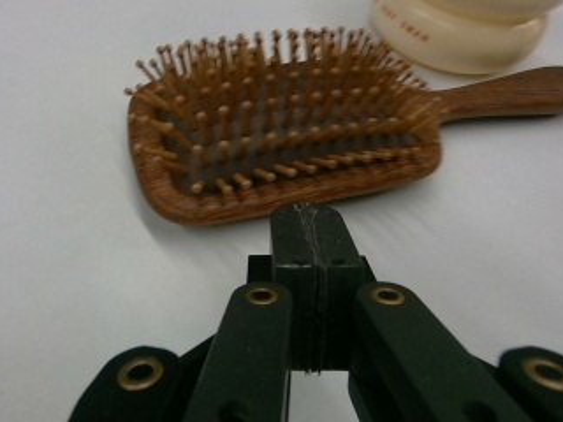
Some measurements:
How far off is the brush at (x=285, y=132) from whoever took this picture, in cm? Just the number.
15

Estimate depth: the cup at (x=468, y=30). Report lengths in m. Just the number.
0.20

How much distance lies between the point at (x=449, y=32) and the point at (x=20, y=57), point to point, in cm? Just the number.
23

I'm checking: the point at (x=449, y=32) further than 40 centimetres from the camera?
nope

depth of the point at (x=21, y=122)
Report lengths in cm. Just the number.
17

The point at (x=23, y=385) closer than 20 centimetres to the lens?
yep

